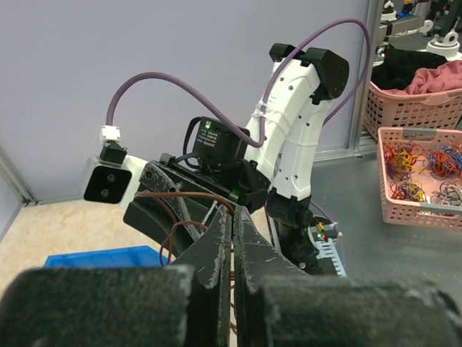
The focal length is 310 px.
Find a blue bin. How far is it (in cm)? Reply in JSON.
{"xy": [131, 256], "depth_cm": 61.8}
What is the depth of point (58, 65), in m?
0.74
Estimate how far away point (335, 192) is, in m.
0.82
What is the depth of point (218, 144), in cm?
36.8
